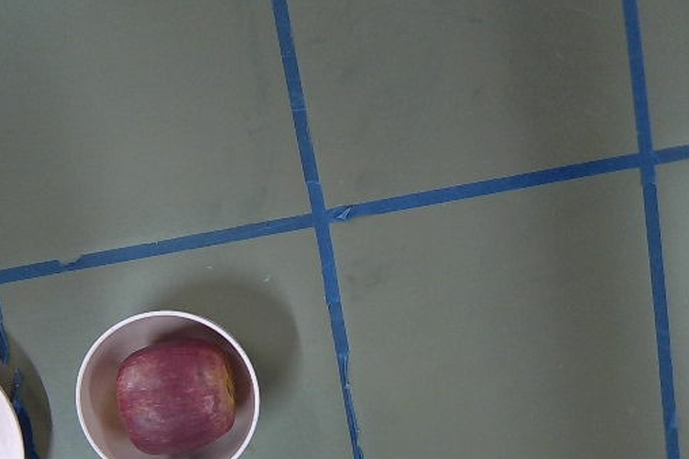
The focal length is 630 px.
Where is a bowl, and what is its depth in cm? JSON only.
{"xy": [149, 328], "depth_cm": 43.5}
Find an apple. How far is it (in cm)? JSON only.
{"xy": [176, 389], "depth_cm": 39.7}
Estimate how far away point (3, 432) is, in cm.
46.1
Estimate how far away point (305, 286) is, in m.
0.455
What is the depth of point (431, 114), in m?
0.437
